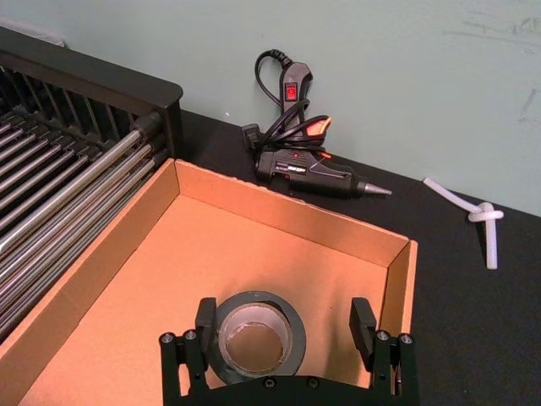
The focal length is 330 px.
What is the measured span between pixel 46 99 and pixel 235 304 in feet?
0.884

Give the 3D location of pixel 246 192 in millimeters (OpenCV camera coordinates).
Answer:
(-21, -12, 267)

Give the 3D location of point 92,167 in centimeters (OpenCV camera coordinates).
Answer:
(-11.1, -2.5, 20.5)

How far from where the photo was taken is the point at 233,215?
289 mm

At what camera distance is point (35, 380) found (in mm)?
196

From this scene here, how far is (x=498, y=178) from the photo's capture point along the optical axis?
0.991 feet

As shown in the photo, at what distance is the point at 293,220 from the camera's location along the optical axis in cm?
26.8

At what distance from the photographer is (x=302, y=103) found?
11.16 inches

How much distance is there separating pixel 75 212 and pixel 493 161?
1.090 feet

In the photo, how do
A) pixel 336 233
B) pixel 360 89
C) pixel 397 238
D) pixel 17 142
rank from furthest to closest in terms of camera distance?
pixel 17 142
pixel 360 89
pixel 336 233
pixel 397 238

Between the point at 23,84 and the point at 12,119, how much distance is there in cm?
4.7

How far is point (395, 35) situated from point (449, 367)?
24.1 centimetres

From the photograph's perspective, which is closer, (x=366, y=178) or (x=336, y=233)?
(x=336, y=233)

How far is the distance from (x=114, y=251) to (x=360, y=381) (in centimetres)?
18.6

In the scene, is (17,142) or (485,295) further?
(17,142)

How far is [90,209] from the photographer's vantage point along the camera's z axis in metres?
0.217

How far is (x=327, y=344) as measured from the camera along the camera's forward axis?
22.3cm

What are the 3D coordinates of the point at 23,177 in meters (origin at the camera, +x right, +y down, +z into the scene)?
(-0.217, -0.027, 0.286)

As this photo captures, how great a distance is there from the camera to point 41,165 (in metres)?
0.299

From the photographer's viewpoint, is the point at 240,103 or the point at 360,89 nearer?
the point at 360,89

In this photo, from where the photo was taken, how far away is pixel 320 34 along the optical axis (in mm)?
272

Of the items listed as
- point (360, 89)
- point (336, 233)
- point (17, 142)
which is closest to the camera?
point (336, 233)

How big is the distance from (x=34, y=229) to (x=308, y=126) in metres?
0.215
